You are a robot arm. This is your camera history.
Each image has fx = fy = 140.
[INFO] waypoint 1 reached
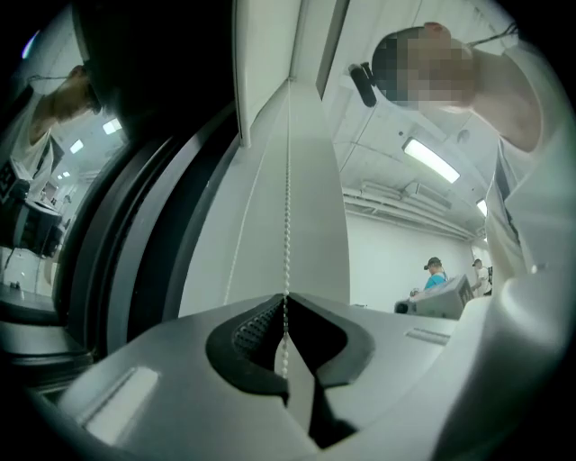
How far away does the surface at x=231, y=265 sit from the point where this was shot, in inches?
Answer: 6.7 inches.
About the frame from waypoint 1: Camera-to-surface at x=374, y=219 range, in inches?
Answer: 92.5 inches.
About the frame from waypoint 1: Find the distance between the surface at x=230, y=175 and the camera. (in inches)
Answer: 9.1 inches.
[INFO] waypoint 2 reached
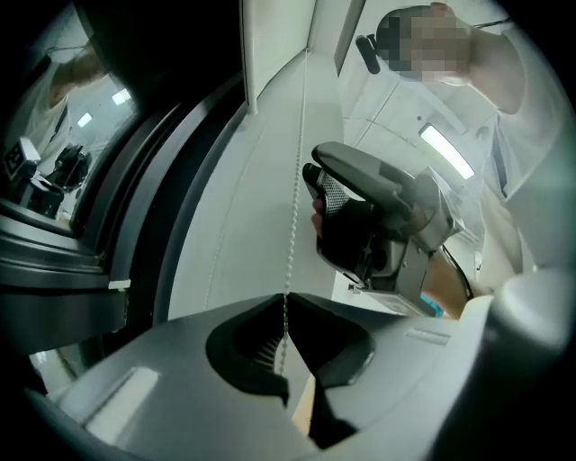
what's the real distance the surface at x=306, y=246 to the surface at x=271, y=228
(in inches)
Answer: 2.2 inches.
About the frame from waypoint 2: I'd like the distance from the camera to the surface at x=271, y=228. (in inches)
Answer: 7.6 inches.
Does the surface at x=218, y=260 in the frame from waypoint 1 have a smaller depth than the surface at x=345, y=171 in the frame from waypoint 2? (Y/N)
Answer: N.
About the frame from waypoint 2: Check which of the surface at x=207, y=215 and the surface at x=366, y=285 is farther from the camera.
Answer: The surface at x=207, y=215.
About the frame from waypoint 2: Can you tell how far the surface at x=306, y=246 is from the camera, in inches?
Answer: 7.4 inches.
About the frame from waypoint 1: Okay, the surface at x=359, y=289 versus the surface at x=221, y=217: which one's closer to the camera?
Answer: The surface at x=221, y=217.
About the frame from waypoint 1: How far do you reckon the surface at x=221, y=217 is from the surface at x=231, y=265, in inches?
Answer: 3.0 inches.
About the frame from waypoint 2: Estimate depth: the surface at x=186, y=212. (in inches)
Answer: 6.5 inches.
